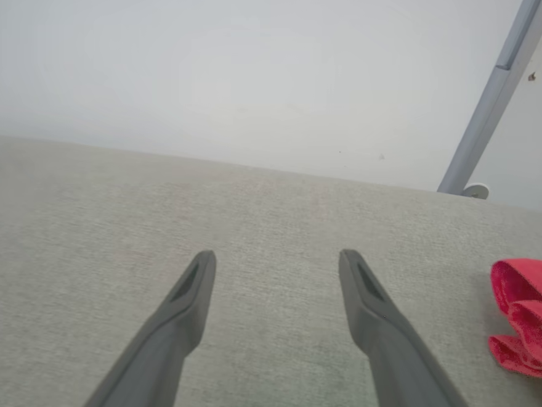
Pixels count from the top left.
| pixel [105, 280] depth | 8.1 in. |
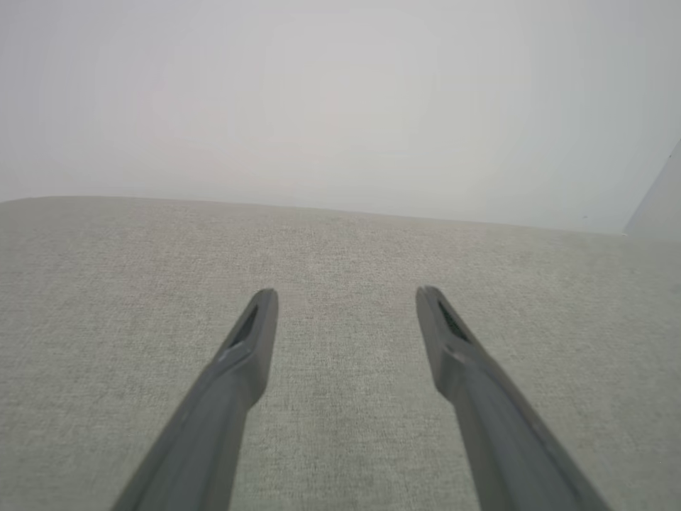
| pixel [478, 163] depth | 23.0 in. |
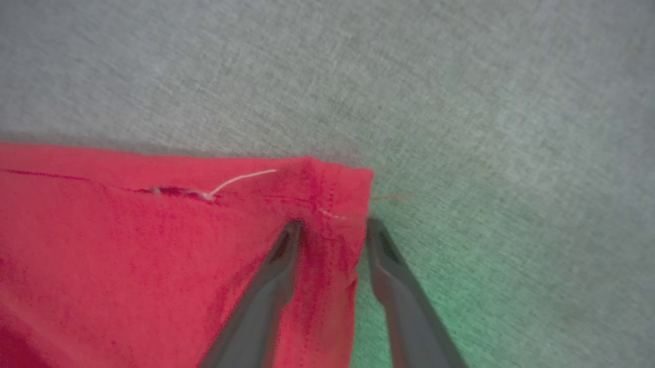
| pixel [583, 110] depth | 3.4 in. |
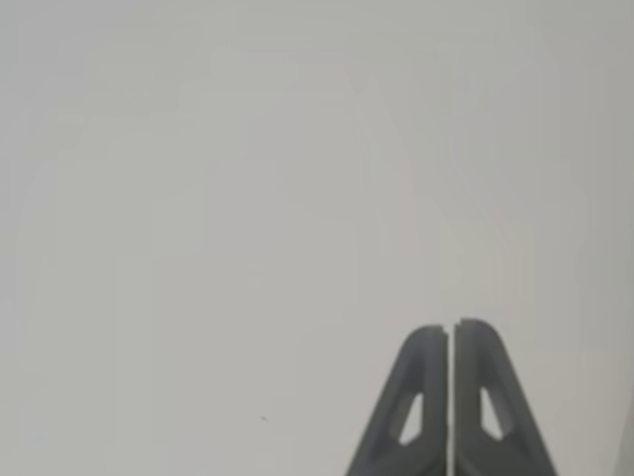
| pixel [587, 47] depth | 21.3 in. |
